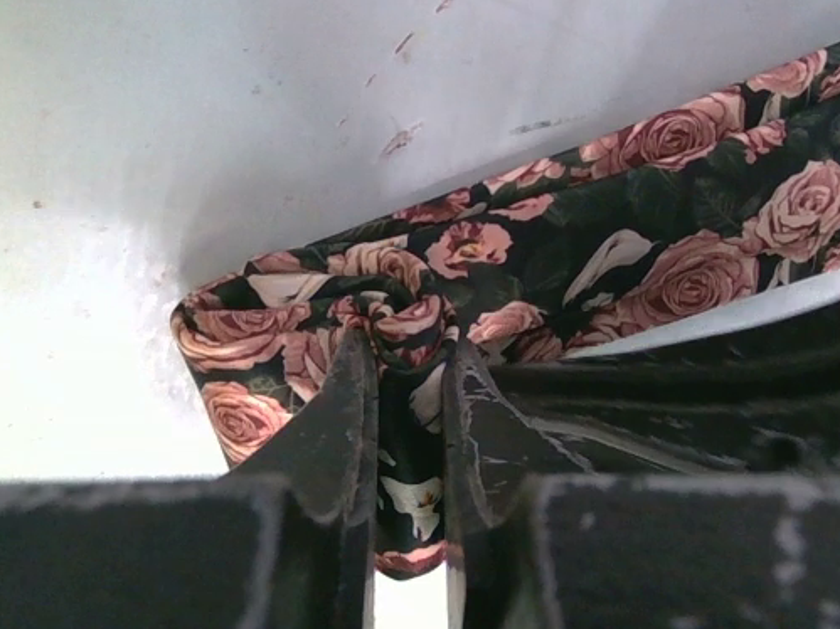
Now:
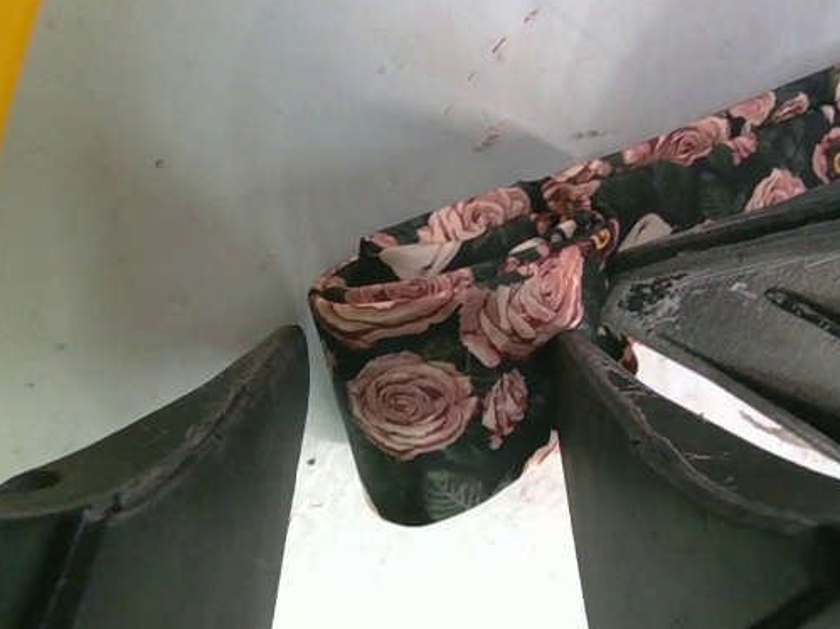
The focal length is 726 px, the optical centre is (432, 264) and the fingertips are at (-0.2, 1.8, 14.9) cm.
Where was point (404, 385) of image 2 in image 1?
[234, 410]
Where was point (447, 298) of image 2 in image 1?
[269, 339]
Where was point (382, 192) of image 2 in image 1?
[275, 209]
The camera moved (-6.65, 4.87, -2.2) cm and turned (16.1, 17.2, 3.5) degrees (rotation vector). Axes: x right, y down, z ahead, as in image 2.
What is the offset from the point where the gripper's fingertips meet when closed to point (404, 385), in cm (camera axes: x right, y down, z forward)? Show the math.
In image 1: (234, 410)
Lens distortion: small
Corrected for the turn = (234, 410) rotated by (-16.1, -17.2, -3.5) degrees = (-54, 710)
Shift in x = -54 - 404 = -458 px
Pixels from centre = -54 - 432 = -486 px
Depth = (focal length * move right - pixels from centre * move ahead) / shift = (726 * (-6.65) - (-486) * (-2.2)) / (-458) = (-4827.9 - 1069.2) / (-458) = -5897.1 / (-458) = 12.9 cm
Right of the camera = (x - centre x) * depth / focal length = (404 - 432) * 12.9 / 726 = -0.5 cm
Down from the camera = (y - centre y) * depth / focal length = (385 - 264) * 12.9 / 726 = 2.1 cm
Offset = (right, down, depth) - fingertips = (-0.5, 2.1, 12.9) - (-0.2, 1.8, 14.9) = (-0.3, 0.3, -2.0) cm
Between the fingers? maybe
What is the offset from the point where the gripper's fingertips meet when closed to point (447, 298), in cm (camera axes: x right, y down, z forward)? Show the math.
In image 1: (269, 339)
Lens distortion: small
Corrected for the turn = (269, 339) rotated by (-16.1, -17.2, -3.5) degrees = (2, 604)
Shift in x = 2 - 447 = -445 px
Pixels from centre = 2 - 432 = -430 px
Depth = (focal length * move right - pixels from centre * move ahead) / shift = (726 * (-6.65) - (-430) * (-2.2)) / (-445) = (-4827.9 - 946) / (-445) = -5773.9 / (-445) = 13.0 cm
Right of the camera = (x - centre x) * depth / focal length = (447 - 432) * 13.0 / 726 = 0.3 cm
Down from the camera = (y - centre y) * depth / focal length = (298 - 264) * 13.0 / 726 = 0.6 cm
Offset = (right, down, depth) - fingertips = (0.3, 0.6, 13.0) - (-0.2, 1.8, 14.9) = (0.5, -1.2, -1.9) cm
Between the fingers? no
